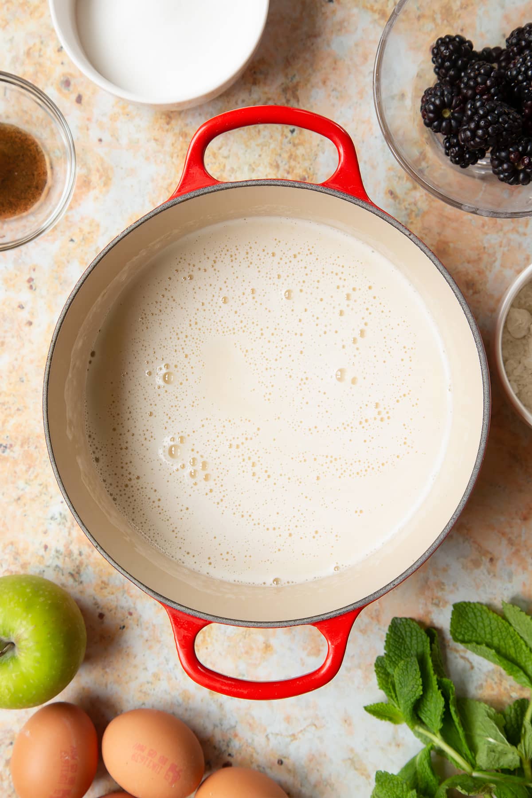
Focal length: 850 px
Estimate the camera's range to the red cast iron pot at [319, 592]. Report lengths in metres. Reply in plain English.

It's about 0.455 m away.

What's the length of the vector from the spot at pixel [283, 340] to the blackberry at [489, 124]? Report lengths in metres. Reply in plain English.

Roughly 0.153 m.

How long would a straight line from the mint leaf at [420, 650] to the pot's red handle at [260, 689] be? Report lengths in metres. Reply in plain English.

That's roughly 0.097 m.

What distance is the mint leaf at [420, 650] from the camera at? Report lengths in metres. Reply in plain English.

Around 0.451 m.

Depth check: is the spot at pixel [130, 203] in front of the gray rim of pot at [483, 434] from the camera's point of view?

nope

